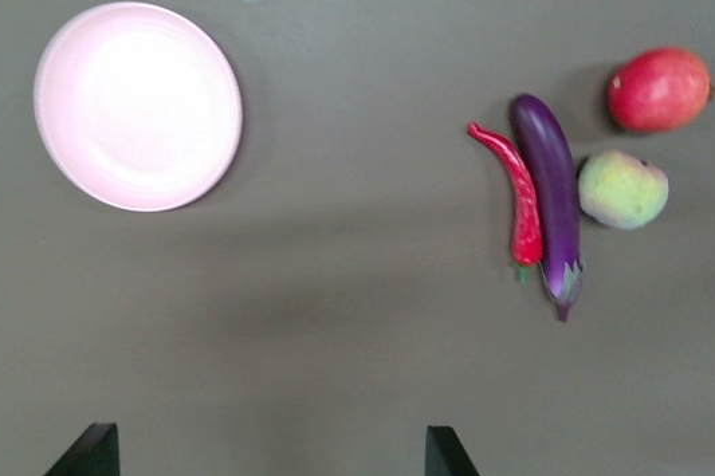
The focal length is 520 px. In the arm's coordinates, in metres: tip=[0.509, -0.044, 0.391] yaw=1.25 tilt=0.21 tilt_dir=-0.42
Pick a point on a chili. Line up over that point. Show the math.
Chili: pixel (519, 189)
Going straight down, the gripper lands at: (304, 189)
Offset right in the image: about 0.220 m
Offset up in the image: about -0.002 m
Image right, in the arm's axes = (cos(yaw), sin(yaw)) = (cos(1.25), sin(1.25)) = (0.315, 0.949)
Image up, in the arm's axes = (-sin(yaw), cos(yaw)) = (-0.949, 0.315)
Move = offset right * image right + offset up * image up = 0.220 * (0.315, 0.949) + (-0.002) * (-0.949, 0.315) = (0.071, 0.208) m
Goal = tip + move = (0.509, -0.044) + (0.071, 0.208) = (0.580, 0.164) m
Length of the move = sqrt(0.071^2 + 0.208^2) = 0.220 m
Lined up already (within 0.02 m)? 0.220 >= 0.02, so no
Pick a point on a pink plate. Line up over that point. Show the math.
Pink plate: pixel (138, 103)
Going straight down, the gripper lands at: (304, 189)
Offset right in the image: about -0.163 m
Offset up in the image: about 0.092 m
Image right, in the arm's axes = (cos(yaw), sin(yaw)) = (cos(1.25), sin(1.25)) = (0.315, 0.949)
Image up, in the arm's axes = (-sin(yaw), cos(yaw)) = (-0.949, 0.315)
Move = offset right * image right + offset up * image up = -0.163 * (0.315, 0.949) + 0.092 * (-0.949, 0.315) = (-0.139, -0.126) m
Goal = tip + move = (0.509, -0.044) + (-0.139, -0.126) = (0.370, -0.170) m
Length of the move = sqrt((-0.139)^2 + (-0.126)^2) = 0.188 m
Lined up already (within 0.02 m)? 0.188 >= 0.02, so no
